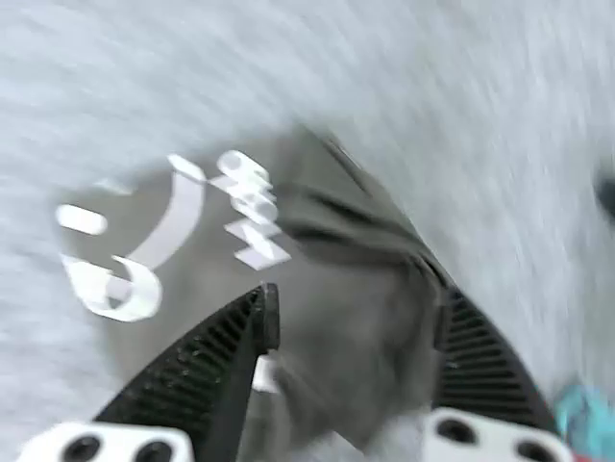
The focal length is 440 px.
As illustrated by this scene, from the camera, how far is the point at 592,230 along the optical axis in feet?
0.91

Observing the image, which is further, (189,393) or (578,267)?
(578,267)

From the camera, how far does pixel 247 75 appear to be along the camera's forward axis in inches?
8.89

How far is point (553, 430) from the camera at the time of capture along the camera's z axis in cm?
7.4

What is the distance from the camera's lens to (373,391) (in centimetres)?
22.6

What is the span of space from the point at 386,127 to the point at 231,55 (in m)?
0.09

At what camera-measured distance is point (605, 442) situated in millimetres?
257

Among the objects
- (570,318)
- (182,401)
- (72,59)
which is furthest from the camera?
(570,318)

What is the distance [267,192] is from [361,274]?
6.6 cm

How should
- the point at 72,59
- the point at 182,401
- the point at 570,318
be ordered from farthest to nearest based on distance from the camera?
the point at 570,318
the point at 72,59
the point at 182,401

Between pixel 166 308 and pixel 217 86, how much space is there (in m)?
0.12

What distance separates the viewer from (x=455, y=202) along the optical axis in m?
0.25

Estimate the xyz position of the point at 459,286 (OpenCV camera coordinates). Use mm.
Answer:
(95, 35, 256)

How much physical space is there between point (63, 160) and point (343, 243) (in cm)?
14.6

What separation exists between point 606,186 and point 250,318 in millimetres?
273

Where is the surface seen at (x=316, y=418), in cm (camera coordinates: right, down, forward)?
(1.1, 9.8, 22.4)

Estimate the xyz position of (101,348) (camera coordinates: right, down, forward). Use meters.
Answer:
(-0.097, 0.061, 0.220)

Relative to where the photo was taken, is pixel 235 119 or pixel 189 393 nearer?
pixel 189 393

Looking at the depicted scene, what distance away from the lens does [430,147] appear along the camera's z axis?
0.25 m

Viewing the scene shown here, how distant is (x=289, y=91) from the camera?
0.23 m

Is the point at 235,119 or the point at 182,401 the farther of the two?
the point at 235,119

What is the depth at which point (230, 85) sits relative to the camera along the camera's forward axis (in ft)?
0.73

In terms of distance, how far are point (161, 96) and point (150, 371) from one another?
6.36 inches
